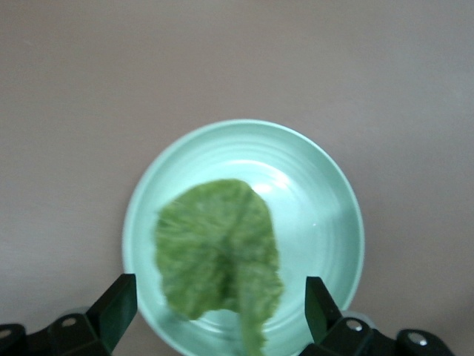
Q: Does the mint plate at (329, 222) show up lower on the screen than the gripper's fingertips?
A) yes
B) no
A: B
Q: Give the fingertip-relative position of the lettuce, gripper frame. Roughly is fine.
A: Left: 1cm, then up: 0cm, then forward: 7cm
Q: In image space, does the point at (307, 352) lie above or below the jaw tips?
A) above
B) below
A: B
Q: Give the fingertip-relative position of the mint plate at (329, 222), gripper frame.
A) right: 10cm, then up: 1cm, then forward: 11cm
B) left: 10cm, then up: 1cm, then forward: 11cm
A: A
